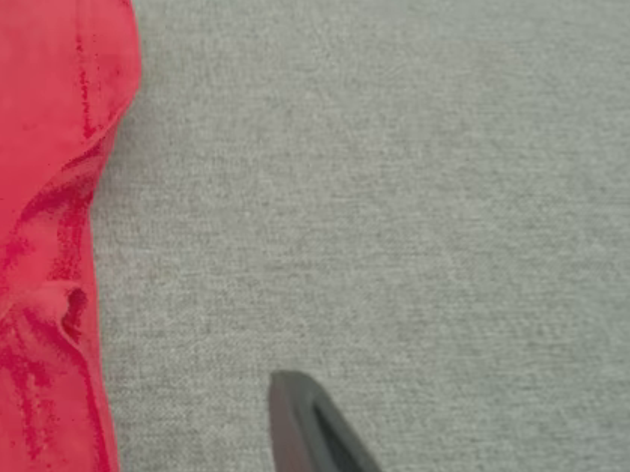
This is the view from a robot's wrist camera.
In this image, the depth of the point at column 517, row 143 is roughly 248 mm.
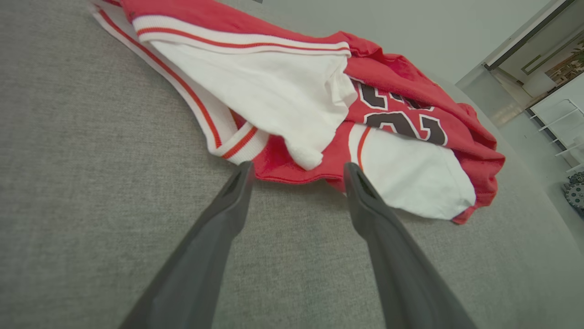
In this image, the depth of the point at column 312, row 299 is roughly 119 mm.
